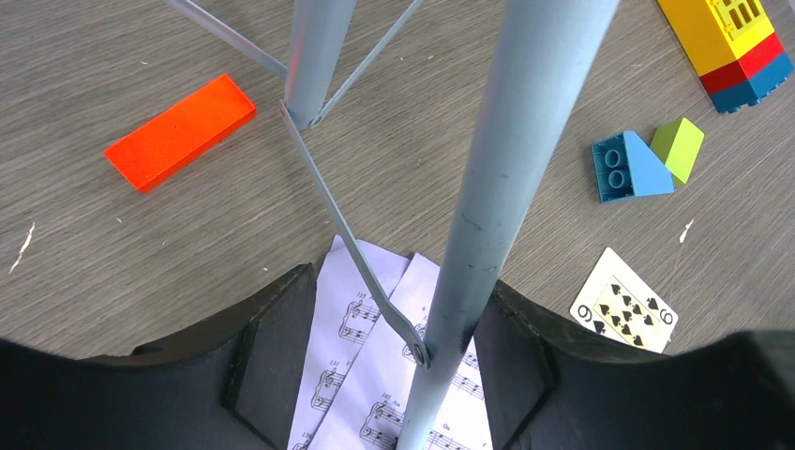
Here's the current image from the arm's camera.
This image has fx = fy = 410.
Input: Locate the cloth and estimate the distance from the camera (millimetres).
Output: No cloth in this image
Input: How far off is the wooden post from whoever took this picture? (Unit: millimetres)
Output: No wooden post visible
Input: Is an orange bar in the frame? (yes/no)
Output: Yes
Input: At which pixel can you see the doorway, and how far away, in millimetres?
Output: Not in frame
